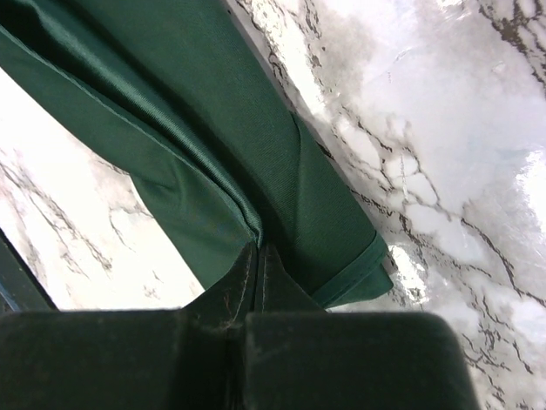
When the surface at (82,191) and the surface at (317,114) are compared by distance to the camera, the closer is the surface at (317,114).
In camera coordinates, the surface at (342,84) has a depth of 12.7 cm.
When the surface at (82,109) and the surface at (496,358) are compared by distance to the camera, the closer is the surface at (496,358).
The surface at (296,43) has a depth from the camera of 12.8 cm.
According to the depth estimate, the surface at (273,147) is 14.1 cm from the camera.
